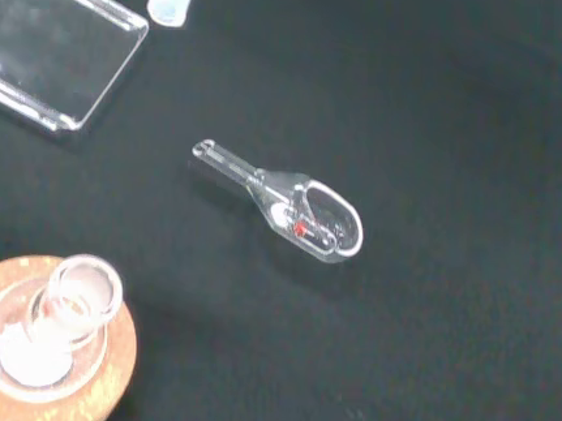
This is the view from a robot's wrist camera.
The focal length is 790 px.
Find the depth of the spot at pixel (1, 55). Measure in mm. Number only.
425
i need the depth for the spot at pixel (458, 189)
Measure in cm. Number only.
51.6
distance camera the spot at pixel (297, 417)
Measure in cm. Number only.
39.1
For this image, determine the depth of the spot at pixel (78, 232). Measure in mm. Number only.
392
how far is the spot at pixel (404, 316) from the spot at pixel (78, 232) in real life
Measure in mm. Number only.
183
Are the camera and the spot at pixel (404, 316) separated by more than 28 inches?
No
